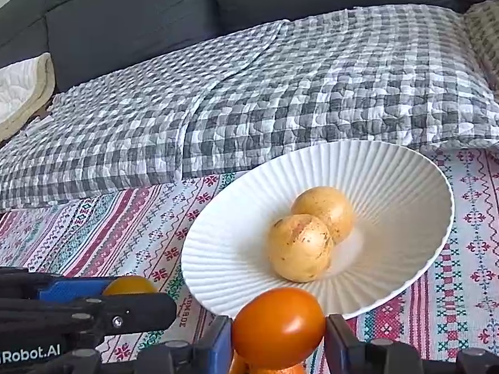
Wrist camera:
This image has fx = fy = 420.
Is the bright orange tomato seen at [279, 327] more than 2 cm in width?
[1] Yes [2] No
[1] Yes
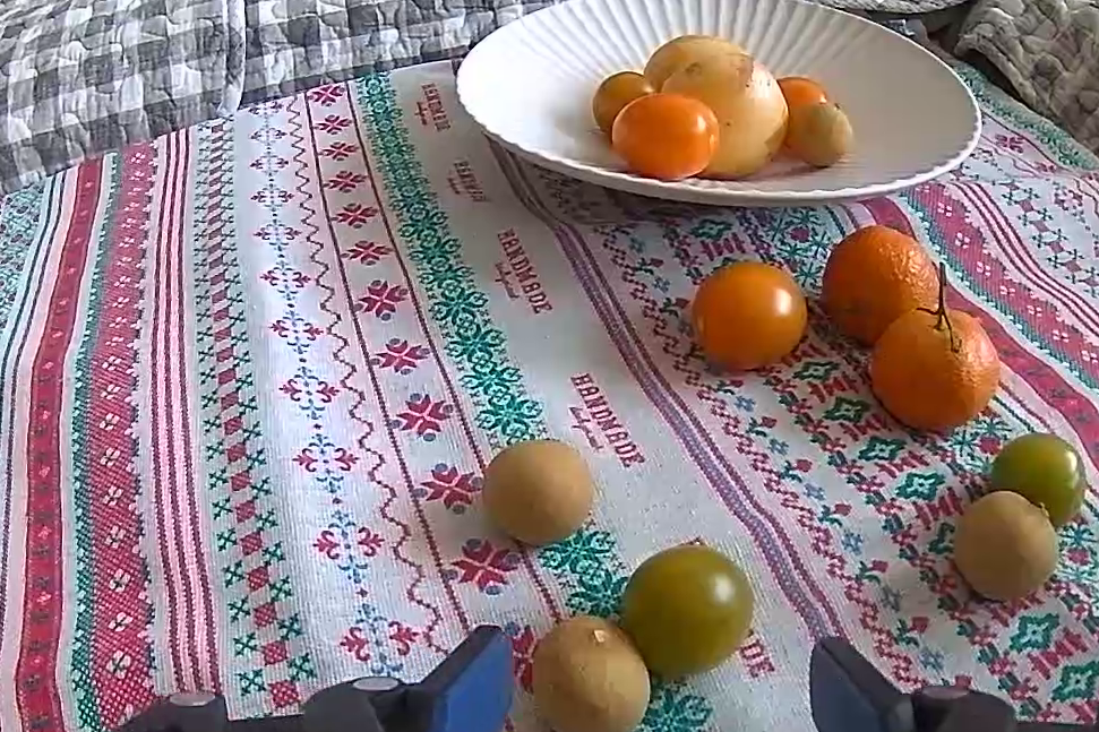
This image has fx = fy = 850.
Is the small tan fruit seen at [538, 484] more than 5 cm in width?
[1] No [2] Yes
[1] No
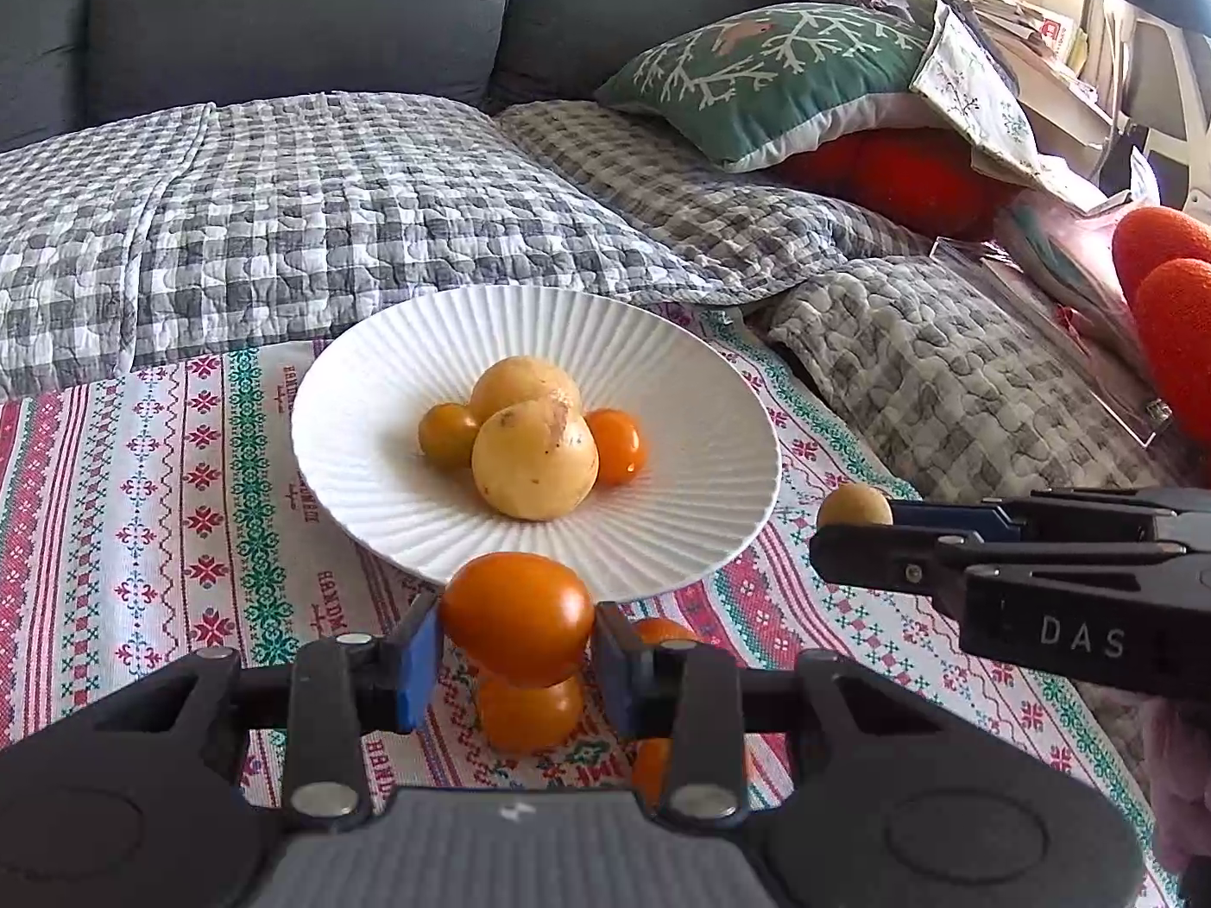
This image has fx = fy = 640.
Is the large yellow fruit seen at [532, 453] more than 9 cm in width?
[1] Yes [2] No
[2] No
